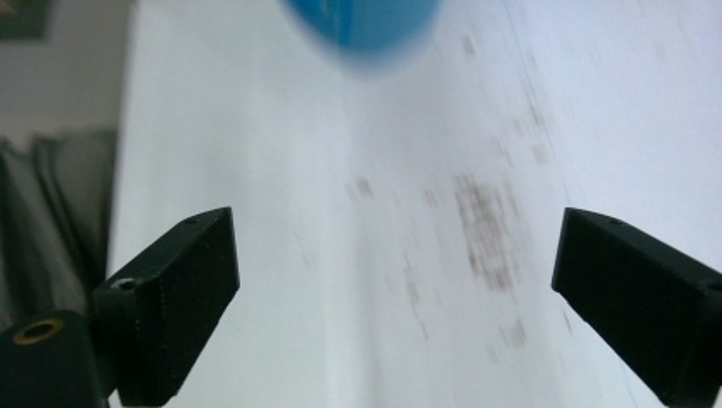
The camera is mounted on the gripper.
Q: Let me know the depth of point (506,111). Use centimeters.
A: 27.1 centimeters
Q: In the actual world, point (469,24) is how far from point (506,111), in centimeters?
A: 8.2 centimeters
Q: How much distance separates the camera from point (116,288), in centimeters?
A: 6.1 centimeters
Q: Please tell me the depth of point (469,24) as seen from the camera. Use centimeters.
A: 29.5 centimeters
